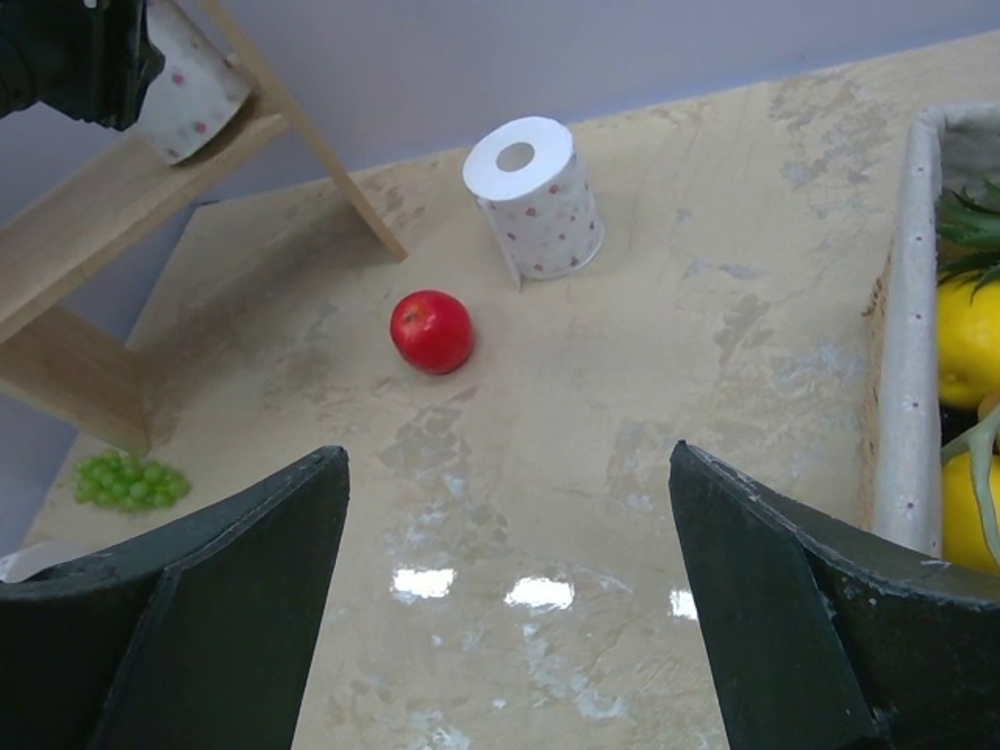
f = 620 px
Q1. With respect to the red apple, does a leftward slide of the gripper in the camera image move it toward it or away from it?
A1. Toward it.

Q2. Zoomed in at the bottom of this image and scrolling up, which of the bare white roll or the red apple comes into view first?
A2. The red apple.

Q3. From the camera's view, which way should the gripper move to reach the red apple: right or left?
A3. Left.

